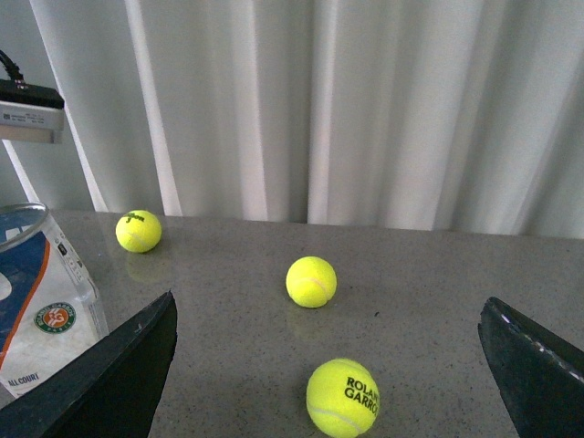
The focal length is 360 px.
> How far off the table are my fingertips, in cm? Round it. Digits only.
28
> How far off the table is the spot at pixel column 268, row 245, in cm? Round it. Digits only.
0
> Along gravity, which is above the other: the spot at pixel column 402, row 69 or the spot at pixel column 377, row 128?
spot at pixel column 402, row 69
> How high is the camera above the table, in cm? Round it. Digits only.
35
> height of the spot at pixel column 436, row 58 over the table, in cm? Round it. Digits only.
30
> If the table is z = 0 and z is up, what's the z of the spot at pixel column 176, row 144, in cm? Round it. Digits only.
15
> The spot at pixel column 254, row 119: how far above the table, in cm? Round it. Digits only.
20
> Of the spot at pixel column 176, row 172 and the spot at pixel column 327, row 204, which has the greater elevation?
spot at pixel column 176, row 172
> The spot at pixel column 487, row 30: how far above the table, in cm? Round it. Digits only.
34
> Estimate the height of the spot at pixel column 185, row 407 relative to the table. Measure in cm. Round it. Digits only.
0
